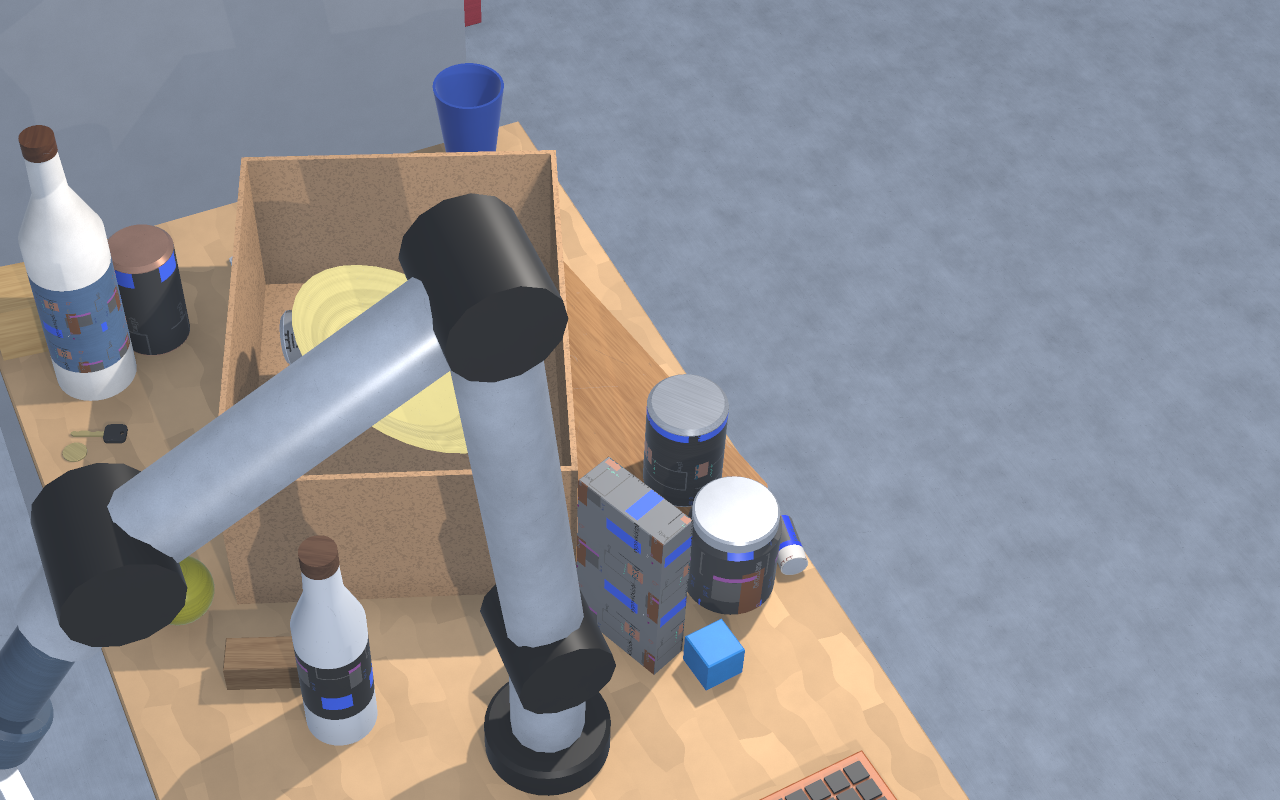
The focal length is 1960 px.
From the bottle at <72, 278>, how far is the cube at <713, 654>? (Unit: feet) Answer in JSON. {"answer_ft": 2.2}
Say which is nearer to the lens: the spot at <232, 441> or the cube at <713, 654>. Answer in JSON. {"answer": "spot at <232, 441>"}
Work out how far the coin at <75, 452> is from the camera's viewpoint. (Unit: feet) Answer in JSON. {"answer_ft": 6.0}
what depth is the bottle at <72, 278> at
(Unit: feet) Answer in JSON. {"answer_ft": 5.8}
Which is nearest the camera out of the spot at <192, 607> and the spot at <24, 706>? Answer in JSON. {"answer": "spot at <24, 706>"}
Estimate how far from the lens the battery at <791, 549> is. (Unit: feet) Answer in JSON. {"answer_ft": 5.8}
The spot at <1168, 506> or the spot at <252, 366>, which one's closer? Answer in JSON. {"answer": "spot at <252, 366>"}
